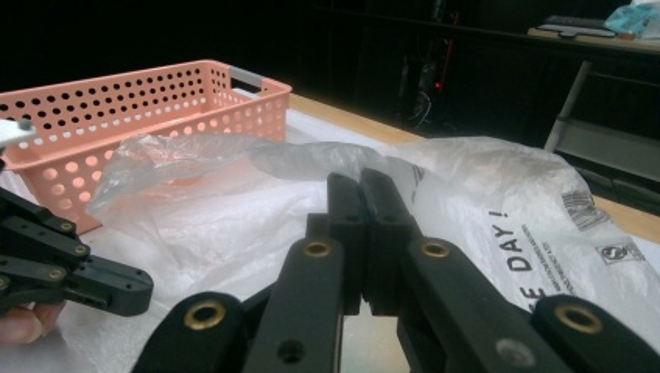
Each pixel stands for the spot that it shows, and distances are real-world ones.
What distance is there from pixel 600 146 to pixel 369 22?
3.541 feet

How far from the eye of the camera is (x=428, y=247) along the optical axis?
0.237 feet

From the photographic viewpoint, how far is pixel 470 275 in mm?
63

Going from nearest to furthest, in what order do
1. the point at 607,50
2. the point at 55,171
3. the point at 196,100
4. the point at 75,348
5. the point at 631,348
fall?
1. the point at 631,348
2. the point at 75,348
3. the point at 55,171
4. the point at 196,100
5. the point at 607,50

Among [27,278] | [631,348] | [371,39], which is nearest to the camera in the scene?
[631,348]

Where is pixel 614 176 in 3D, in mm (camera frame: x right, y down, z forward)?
(1198, -41, 1413)

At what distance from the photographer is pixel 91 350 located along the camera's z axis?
0.22 meters

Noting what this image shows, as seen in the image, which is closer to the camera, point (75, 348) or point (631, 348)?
point (631, 348)

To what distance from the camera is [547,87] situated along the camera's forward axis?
1.40 m

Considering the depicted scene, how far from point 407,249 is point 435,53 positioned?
2.09m

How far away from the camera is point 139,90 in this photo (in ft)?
1.60

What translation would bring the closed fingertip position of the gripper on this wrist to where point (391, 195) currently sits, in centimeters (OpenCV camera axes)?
(0.8, -0.4, -1.8)

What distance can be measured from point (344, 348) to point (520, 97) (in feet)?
5.60

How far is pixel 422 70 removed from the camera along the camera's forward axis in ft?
6.28

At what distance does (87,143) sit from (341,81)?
1.23m

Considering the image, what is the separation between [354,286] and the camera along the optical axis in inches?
3.28

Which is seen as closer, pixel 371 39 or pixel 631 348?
pixel 631 348

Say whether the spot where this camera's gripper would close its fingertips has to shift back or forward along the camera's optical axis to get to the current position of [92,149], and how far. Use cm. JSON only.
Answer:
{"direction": "forward", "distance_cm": 17.4}

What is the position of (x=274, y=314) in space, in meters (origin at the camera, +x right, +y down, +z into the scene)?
(-0.009, 0.020, 0.054)

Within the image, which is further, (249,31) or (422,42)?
(422,42)

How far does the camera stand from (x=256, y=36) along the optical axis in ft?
4.23

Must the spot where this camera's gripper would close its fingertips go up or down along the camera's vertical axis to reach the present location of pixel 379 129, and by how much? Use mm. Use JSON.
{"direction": "up", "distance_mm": 100}

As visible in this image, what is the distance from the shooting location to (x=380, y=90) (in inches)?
64.36

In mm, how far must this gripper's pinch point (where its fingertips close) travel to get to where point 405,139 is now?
438

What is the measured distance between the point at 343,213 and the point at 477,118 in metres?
1.96

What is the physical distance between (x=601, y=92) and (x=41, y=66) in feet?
5.89

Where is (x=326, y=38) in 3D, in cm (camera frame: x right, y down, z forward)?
(-1.5, -62.9, 143.2)
